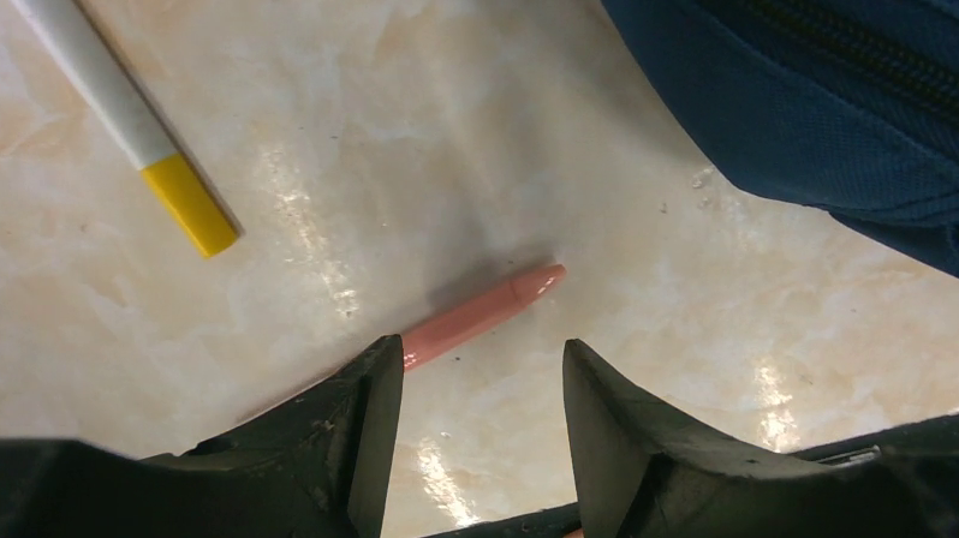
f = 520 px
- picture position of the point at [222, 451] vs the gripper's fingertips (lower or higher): lower
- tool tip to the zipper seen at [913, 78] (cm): 11.0
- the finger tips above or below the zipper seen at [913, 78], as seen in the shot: below
